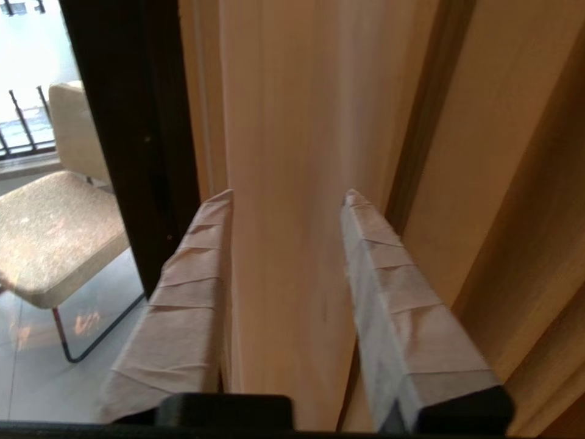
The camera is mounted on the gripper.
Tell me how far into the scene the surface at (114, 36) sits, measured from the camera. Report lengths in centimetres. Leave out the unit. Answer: 40.9
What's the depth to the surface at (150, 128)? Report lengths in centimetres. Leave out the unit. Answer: 48.2
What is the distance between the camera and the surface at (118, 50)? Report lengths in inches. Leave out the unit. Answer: 16.4
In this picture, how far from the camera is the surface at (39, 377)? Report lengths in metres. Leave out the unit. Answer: 1.301
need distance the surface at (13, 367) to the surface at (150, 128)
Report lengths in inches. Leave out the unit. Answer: 52.9
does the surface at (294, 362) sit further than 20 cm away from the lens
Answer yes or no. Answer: Yes
